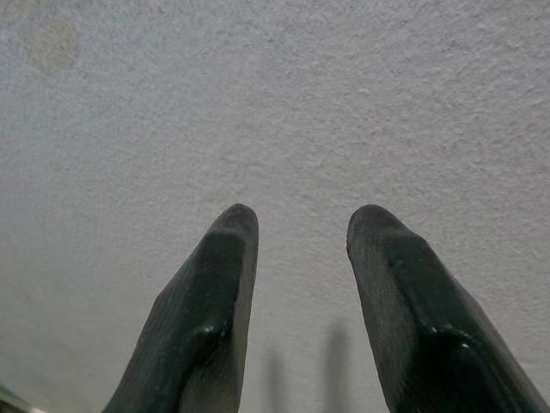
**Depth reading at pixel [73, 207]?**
23.8 cm

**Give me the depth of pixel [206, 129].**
15.6 cm

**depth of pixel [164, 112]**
15.9 cm

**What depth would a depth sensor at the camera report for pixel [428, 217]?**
14.1 cm

